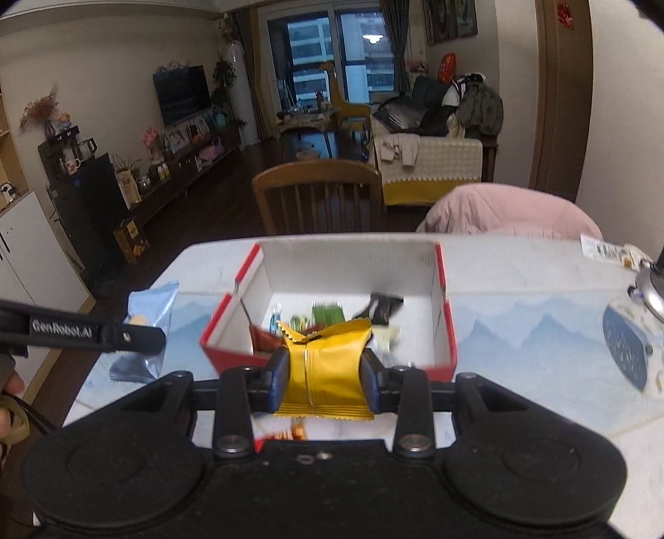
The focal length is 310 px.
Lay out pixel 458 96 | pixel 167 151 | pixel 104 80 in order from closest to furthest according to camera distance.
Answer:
pixel 458 96 → pixel 104 80 → pixel 167 151

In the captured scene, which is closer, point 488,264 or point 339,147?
point 488,264

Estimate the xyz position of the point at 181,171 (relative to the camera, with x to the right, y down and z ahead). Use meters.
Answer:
(-1.553, -1.197, 2.924)

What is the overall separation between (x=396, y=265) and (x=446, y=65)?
116.29 inches

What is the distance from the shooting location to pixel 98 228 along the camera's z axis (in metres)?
1.851

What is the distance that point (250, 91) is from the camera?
13.181 ft

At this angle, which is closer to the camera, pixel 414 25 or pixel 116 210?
pixel 116 210

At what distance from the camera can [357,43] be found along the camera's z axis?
11.958 ft

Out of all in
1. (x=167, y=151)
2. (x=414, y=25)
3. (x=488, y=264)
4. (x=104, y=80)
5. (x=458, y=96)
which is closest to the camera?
(x=488, y=264)

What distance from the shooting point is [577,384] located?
31.1 cm

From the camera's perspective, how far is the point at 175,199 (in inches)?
118.30

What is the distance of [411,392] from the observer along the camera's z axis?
0.268 ft

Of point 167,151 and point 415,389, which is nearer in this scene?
point 415,389

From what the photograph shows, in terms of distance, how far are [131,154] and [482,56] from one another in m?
3.213

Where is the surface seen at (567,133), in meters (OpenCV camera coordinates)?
(1.745, -1.084, 1.526)

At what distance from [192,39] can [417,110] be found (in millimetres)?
3263

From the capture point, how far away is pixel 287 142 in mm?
3737

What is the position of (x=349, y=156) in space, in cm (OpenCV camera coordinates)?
(27.4, -150.6, 345.6)

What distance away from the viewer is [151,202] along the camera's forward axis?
2.459 meters

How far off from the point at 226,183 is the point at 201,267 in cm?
287.7

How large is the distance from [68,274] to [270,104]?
155.10 inches

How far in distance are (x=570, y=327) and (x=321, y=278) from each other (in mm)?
431

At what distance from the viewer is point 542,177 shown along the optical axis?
1.788m
